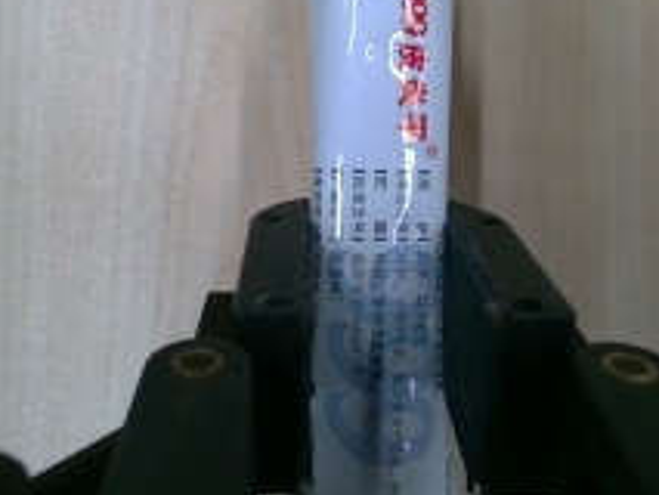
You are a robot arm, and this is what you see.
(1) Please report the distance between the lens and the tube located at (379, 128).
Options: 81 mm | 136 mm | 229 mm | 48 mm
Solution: 81 mm
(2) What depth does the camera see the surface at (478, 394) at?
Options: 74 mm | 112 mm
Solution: 74 mm
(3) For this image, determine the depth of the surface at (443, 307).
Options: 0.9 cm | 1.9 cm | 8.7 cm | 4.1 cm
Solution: 8.7 cm
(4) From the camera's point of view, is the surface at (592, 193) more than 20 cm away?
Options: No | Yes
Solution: No
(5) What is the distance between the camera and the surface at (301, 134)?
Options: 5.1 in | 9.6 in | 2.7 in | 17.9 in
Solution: 5.1 in
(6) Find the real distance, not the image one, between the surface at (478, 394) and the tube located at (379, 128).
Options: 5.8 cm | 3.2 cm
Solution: 3.2 cm
